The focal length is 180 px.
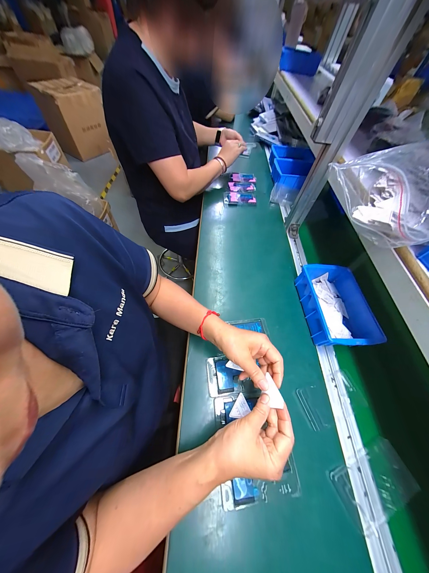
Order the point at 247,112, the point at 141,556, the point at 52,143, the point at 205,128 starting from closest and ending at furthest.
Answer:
the point at 141,556
the point at 205,128
the point at 247,112
the point at 52,143

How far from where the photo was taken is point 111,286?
0.24 metres

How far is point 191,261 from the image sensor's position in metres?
1.29

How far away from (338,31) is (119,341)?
1507 mm

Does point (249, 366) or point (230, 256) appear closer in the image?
point (249, 366)

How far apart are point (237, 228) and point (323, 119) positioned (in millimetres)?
326

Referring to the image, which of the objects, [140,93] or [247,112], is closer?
[140,93]

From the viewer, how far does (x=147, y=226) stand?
80.6cm

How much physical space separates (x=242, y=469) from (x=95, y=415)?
188mm

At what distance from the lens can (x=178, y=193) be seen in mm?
603

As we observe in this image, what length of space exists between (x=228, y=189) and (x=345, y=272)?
1.706 feet

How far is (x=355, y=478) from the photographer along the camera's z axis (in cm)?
30.5

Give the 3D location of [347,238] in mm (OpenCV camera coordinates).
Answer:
(509, -184, 690)

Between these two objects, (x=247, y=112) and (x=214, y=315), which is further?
(x=247, y=112)

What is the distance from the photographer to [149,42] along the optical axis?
23.04 inches

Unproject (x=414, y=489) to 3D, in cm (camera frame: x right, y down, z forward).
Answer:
(33.2, 33.7, 30.0)

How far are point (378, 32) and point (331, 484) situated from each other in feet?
2.39

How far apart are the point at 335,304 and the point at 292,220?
0.962 feet

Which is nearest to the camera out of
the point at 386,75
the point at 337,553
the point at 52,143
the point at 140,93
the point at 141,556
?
the point at 141,556

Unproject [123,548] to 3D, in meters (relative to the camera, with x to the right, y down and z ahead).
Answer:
(-0.109, 0.313, 0.215)

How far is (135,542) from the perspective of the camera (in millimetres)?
218

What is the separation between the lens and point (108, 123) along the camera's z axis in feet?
1.82

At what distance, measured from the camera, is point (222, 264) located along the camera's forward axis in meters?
0.53
